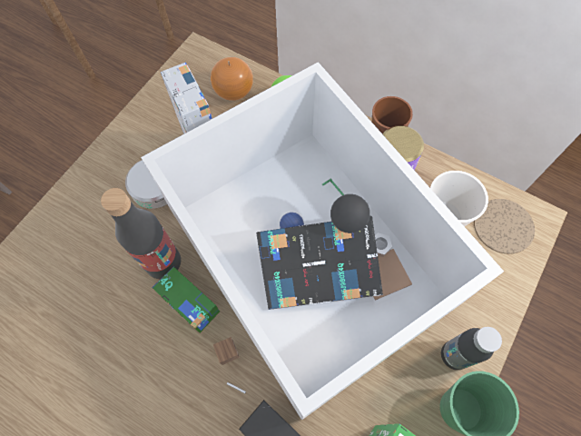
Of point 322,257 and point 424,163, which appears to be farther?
point 424,163

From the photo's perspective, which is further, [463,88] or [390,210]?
[463,88]

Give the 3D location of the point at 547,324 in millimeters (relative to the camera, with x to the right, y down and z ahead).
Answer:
(855, 354, 1595)

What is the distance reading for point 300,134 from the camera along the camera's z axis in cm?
85.3

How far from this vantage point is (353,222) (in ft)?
2.177

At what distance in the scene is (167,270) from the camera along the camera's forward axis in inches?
29.42

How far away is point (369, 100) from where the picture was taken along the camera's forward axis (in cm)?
137.6

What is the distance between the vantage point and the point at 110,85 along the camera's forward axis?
201.6cm

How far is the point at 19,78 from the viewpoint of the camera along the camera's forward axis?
2.037 metres

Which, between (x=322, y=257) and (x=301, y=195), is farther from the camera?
(x=301, y=195)

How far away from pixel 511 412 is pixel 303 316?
0.307 metres

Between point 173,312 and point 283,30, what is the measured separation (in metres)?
0.901

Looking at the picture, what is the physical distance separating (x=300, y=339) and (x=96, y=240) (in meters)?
0.375

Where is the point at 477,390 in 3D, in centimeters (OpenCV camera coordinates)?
(26.2, 24.1, 67.2)

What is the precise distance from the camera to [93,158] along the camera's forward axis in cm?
86.5

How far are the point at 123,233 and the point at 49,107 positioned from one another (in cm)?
162.7

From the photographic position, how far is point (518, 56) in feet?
3.280
